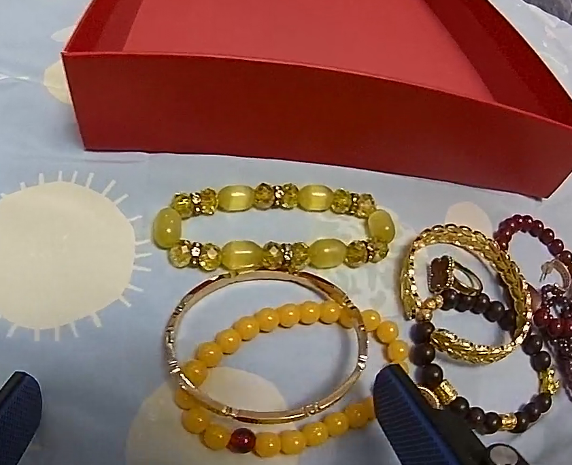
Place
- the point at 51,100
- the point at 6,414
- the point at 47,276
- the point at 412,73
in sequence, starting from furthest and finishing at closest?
the point at 412,73, the point at 51,100, the point at 47,276, the point at 6,414

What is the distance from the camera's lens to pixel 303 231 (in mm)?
158

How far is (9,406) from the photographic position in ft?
0.257

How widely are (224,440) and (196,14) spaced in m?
0.237

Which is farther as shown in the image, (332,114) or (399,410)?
(332,114)

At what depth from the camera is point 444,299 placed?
5.94 inches

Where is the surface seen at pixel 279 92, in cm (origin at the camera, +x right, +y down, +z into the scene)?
(-0.1, -4.9, 14.4)

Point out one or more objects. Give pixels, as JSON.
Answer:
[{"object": "yellow bead bracelet", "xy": [288, 372]}]

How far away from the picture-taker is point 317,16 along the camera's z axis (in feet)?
0.857

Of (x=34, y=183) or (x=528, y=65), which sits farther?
(x=528, y=65)

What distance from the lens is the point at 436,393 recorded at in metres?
0.129

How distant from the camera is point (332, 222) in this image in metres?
0.163

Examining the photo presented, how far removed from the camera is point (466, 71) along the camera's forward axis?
0.264 metres

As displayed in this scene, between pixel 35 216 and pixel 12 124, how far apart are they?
0.197 feet

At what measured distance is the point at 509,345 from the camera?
0.442 ft

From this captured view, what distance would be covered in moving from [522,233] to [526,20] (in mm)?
393

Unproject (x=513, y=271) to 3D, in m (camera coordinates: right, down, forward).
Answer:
(0.096, 0.015, 0.157)

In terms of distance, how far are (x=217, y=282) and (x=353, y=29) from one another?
8.26 inches
